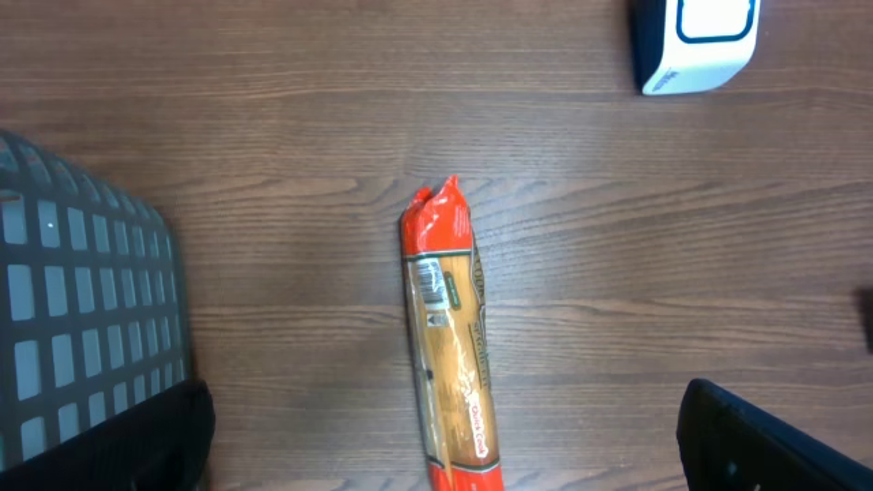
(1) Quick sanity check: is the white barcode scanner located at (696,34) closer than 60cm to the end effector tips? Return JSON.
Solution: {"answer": true}
